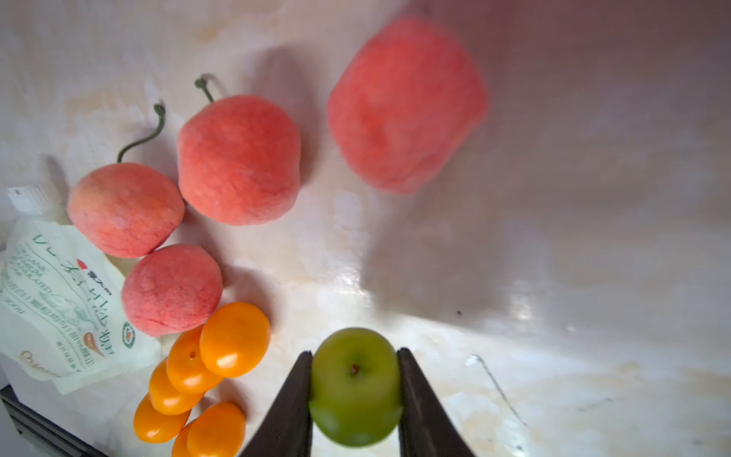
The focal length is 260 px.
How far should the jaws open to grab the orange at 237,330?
about 3.1 cm
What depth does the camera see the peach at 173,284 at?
about 11.7 cm
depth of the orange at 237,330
about 12.0 cm
